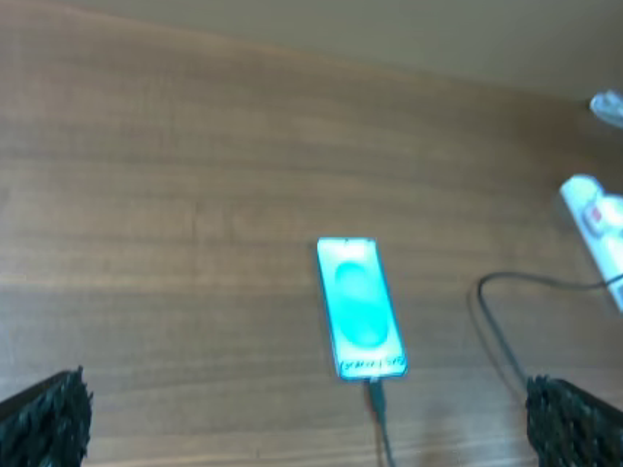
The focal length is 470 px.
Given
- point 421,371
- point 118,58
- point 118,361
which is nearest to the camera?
point 118,361

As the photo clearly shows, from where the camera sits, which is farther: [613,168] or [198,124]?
[613,168]

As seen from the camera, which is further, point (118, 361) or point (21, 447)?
point (118, 361)

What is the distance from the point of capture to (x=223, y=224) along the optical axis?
472 millimetres

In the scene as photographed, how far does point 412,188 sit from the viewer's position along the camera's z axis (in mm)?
590

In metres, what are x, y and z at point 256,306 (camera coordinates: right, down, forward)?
(-0.050, 0.067, 0.436)

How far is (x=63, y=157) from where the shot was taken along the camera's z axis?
455mm

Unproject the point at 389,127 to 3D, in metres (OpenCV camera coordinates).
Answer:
(0.106, -0.145, 0.641)

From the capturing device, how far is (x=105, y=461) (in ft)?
1.094

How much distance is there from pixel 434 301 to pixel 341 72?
1.178ft

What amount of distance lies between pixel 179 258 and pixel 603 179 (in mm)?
676

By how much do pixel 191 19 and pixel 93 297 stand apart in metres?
0.395

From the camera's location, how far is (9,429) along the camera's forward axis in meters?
0.073

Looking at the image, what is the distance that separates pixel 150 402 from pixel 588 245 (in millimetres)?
589

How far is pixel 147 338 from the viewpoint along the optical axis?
38.9 centimetres

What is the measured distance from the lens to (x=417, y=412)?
428 millimetres

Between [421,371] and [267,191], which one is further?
[267,191]

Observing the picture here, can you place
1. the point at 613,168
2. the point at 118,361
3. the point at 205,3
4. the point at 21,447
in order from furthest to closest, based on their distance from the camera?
the point at 613,168 > the point at 205,3 > the point at 118,361 > the point at 21,447

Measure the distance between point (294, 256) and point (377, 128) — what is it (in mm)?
247

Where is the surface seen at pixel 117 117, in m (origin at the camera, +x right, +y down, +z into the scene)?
(-0.206, -0.124, 0.502)

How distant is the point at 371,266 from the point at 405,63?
1.274 feet

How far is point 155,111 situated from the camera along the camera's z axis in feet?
1.717

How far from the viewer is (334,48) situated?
0.682 meters
